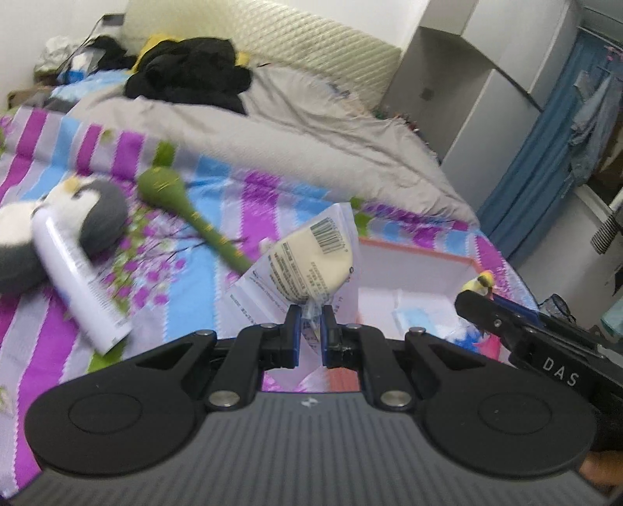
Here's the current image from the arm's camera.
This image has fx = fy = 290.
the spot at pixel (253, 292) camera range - 16.2 cm
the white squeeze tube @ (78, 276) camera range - 28.9 cm
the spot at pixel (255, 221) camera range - 61.1 cm
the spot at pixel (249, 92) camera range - 98.0 cm
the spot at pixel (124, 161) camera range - 54.8 cm
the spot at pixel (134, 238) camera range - 45.5 cm
